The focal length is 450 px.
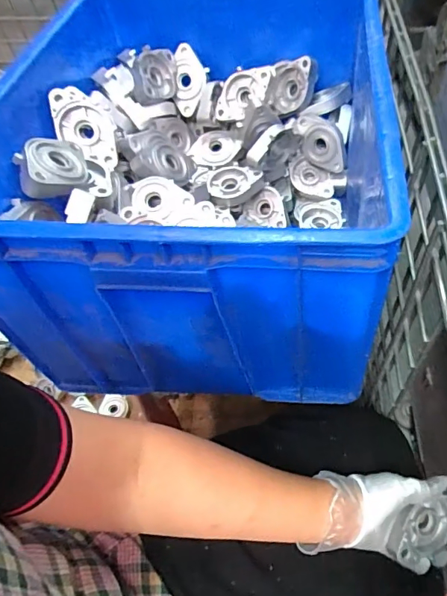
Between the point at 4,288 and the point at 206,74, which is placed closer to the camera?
the point at 4,288

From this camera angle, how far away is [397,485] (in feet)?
1.43

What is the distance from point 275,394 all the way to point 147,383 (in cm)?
16.1

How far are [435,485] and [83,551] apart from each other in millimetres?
353

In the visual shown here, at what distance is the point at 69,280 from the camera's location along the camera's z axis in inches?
16.69

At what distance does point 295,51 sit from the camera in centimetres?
74.6

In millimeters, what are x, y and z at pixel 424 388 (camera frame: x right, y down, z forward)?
(433, 195, 897)

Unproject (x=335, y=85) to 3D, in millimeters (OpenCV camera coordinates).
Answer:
(195, -353, 757)

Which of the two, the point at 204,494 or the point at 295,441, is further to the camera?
the point at 295,441

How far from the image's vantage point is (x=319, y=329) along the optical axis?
0.44 metres

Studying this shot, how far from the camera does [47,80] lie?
59.6 centimetres

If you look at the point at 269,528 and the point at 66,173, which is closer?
the point at 269,528

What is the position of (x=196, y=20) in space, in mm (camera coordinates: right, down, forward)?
(-31, -419, 727)

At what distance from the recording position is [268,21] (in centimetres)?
71.4

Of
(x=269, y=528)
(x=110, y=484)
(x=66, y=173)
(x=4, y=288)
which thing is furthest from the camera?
(x=66, y=173)

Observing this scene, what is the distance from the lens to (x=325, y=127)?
70.1cm

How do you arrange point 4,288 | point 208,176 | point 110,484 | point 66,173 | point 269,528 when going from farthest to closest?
1. point 208,176
2. point 66,173
3. point 4,288
4. point 269,528
5. point 110,484

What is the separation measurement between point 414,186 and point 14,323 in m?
0.43

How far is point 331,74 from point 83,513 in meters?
0.73

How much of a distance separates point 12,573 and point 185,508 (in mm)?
154

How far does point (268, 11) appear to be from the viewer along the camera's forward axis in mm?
701

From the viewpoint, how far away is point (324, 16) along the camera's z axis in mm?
691

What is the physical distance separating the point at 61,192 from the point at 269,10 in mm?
435
